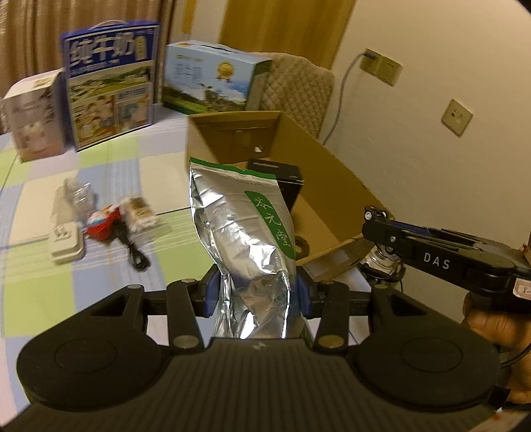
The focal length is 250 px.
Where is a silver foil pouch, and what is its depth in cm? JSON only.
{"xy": [242, 219], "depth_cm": 14.5}
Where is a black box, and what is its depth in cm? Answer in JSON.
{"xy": [288, 176], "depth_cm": 35.2}
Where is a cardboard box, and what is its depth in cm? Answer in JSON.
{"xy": [205, 77], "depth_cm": 58.3}
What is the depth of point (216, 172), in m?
0.17
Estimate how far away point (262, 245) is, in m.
0.14
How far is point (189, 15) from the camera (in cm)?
79.2
